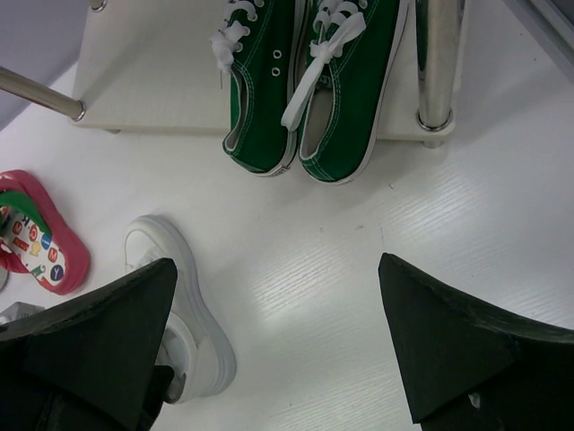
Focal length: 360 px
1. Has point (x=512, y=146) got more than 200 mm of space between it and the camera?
Yes.
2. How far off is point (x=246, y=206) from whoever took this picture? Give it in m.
About 0.453 m.
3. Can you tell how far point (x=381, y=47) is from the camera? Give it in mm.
It's 313 mm away.
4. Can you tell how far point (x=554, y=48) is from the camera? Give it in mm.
353 mm from the camera.
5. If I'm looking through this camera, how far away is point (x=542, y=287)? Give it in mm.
About 332 mm from the camera.
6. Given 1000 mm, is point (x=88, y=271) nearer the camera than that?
Yes.
